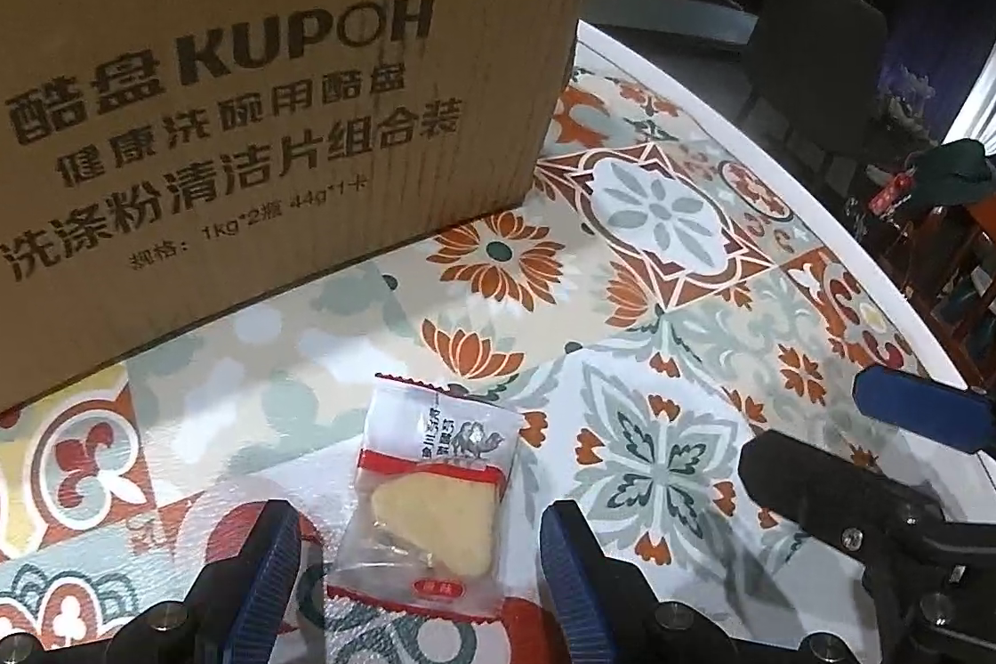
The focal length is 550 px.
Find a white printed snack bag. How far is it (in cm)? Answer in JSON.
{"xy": [434, 460], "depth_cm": 14.1}
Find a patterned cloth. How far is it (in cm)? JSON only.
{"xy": [656, 308], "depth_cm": 19.3}
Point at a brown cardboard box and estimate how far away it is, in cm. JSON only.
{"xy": [142, 67], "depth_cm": 9.1}
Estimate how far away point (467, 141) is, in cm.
16.7
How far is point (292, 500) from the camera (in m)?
0.141
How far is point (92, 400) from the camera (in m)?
0.149
